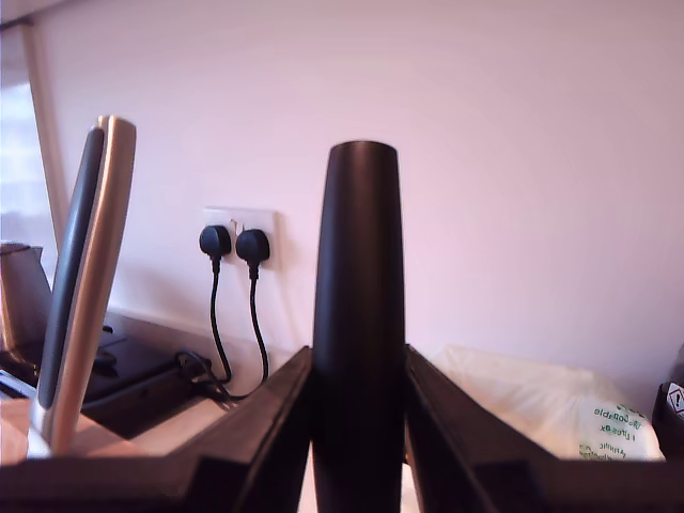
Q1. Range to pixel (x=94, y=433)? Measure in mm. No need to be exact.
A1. 225 mm.

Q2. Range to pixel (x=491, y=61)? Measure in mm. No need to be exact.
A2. 470 mm.

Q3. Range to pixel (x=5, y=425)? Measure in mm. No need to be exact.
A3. 226 mm.

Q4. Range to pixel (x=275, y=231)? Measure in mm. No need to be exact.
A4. 674 mm.

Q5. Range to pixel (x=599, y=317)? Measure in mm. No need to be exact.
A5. 460 mm.

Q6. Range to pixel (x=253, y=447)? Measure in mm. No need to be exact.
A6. 81 mm.

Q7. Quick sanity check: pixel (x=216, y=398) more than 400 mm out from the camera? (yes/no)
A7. Yes.

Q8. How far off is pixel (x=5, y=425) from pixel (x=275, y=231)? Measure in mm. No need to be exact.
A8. 466 mm.

